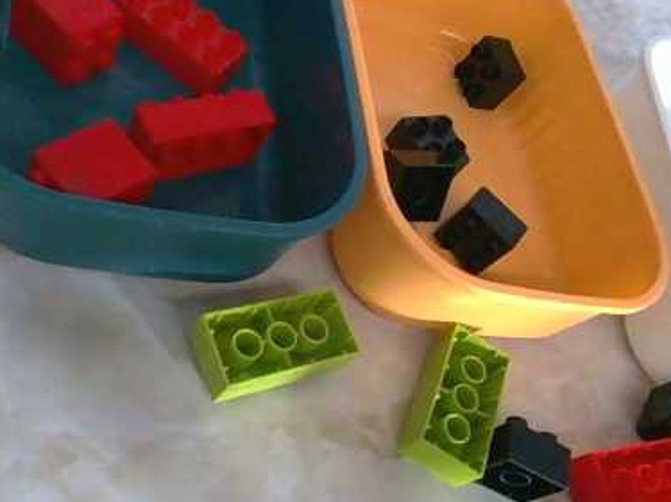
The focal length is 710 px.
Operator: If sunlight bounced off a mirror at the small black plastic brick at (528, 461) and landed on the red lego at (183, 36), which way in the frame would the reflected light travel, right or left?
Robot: Left.
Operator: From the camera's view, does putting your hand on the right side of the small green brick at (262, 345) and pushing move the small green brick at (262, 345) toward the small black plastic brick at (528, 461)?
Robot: No.
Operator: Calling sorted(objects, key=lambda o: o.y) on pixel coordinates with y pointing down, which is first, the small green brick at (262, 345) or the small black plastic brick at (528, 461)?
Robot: The small green brick.
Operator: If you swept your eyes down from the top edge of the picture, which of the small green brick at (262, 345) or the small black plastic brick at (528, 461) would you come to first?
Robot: The small green brick.
